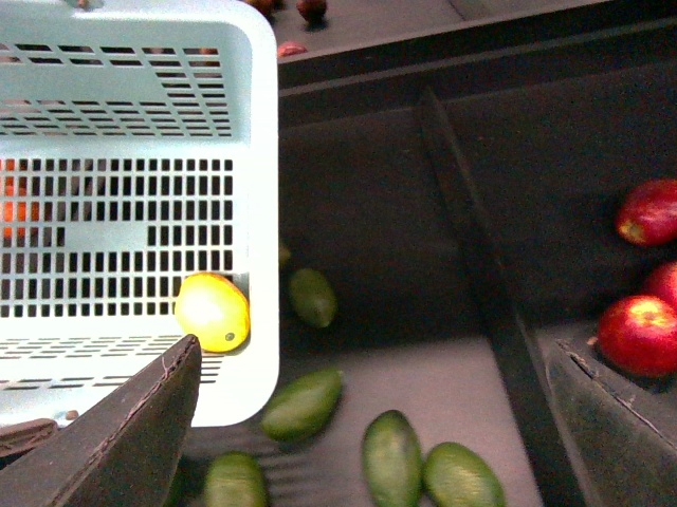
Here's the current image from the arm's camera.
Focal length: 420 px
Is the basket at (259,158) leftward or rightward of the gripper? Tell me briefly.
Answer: My answer: left.
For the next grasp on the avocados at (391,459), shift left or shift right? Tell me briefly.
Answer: It's right for the avocados at (391,459).
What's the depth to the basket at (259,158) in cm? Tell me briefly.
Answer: Somewhere near 27.5cm.
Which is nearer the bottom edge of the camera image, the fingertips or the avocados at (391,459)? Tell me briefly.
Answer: The avocados at (391,459) is nearer the bottom of the camera image than the fingertips.
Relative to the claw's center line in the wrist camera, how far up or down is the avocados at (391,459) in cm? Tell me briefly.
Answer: 29.4cm down relative to the gripper axis.
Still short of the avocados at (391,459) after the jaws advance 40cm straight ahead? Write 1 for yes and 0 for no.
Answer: 0
